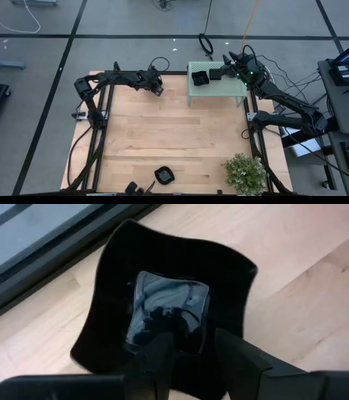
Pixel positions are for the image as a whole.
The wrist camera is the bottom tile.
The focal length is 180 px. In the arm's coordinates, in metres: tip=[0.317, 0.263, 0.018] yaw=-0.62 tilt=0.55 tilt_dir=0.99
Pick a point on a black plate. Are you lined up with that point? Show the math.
Black plate: at (169, 285)
Where the gripper would land: (190, 335)
Offset right in the picture ≈ -0.014 m
Offset up in the picture ≈ 0.034 m
Picture right, in the arm's axes = (cos(yaw), sin(yaw)) = (cos(-0.62), sin(-0.62)) = (0.814, -0.581)
Picture up, in the arm's axes = (-sin(yaw), cos(yaw)) = (0.581, 0.814)
Move = offset right * picture right + offset up * picture up = -0.014 * (0.814, -0.581) + 0.034 * (0.581, 0.814) = (0.008, 0.036) m
New position = tip + move = (0.317, 0.263) + (0.008, 0.036) = (0.325, 0.299) m
Distance to move = sqrt(0.008^2 + 0.036^2) = 0.037 m
Lined up (within 0.02 m)? 0.037 >= 0.02, so no
